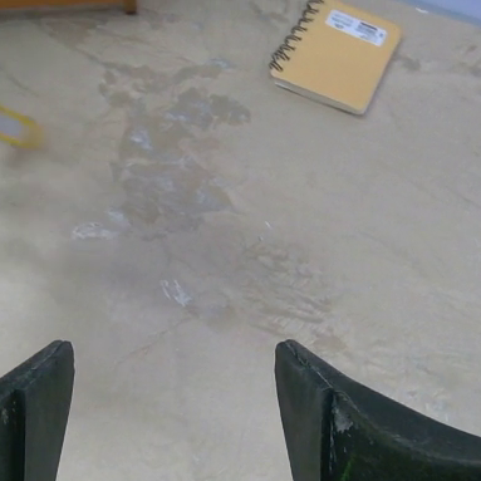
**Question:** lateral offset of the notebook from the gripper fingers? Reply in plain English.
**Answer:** 129 millimetres to the right to line up with the notebook.

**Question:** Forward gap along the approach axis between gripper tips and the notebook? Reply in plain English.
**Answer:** I'd say 322 millimetres.

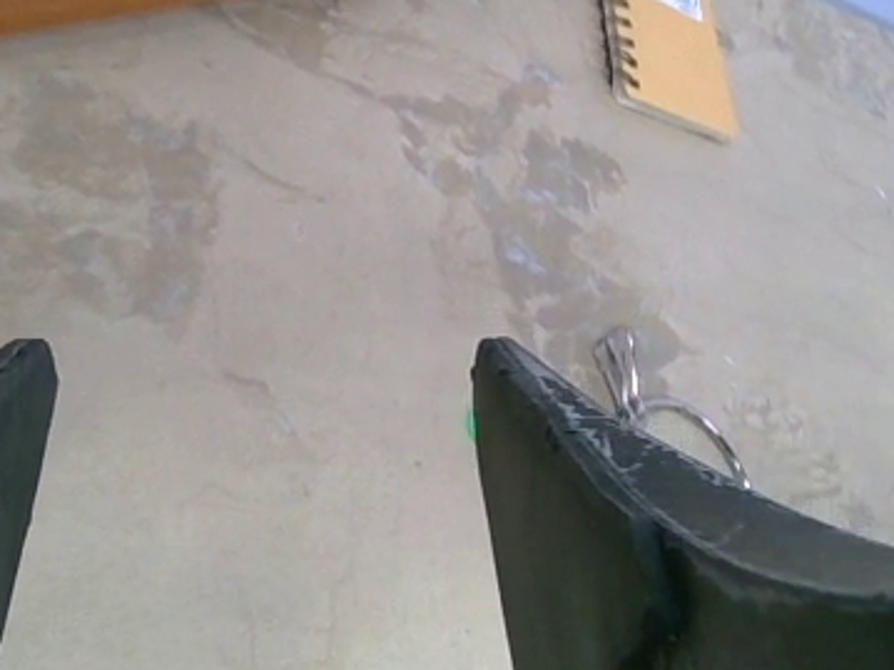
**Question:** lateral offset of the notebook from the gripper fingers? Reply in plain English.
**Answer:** 193 millimetres to the right to line up with the notebook.

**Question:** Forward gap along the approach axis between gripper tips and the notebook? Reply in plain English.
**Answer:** I'd say 313 millimetres.

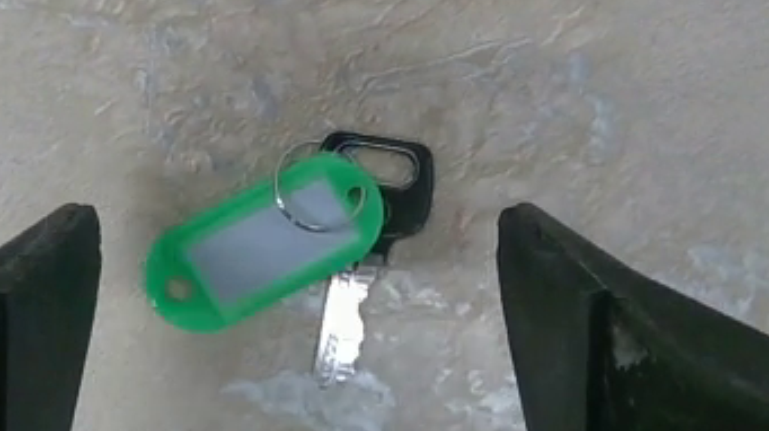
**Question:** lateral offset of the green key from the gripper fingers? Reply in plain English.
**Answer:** 14 millimetres to the left to line up with the green key.

